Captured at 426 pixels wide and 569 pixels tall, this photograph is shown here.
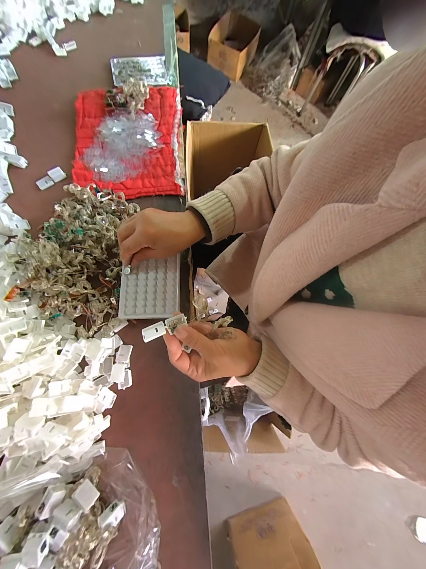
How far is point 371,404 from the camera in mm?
178

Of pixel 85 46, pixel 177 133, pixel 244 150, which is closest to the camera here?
pixel 177 133

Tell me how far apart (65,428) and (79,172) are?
444mm

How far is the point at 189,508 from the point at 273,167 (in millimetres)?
528

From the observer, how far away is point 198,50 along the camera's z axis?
170.2cm

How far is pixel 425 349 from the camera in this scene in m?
0.137

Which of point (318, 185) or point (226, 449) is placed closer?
point (318, 185)

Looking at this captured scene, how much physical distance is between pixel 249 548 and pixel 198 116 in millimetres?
1633

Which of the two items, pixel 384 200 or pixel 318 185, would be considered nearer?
pixel 384 200

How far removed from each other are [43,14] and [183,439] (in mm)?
1051

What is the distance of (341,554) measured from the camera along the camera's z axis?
0.826m

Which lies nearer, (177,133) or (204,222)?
(204,222)

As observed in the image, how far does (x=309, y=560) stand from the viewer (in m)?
0.640

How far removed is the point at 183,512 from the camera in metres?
0.268

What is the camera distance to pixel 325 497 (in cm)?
88.6

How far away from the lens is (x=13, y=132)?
41.0 cm

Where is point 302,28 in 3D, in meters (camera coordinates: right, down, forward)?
(0.751, -2.142, 1.609)

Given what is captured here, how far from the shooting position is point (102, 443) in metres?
0.276

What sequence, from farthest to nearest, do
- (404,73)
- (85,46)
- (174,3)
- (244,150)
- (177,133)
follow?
(174,3), (244,150), (85,46), (177,133), (404,73)

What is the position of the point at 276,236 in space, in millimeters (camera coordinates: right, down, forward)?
(83, -63, 251)

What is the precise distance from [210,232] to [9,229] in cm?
36.3

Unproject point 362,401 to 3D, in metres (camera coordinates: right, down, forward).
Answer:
(0.142, 0.111, 0.183)

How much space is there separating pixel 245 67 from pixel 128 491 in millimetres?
2467
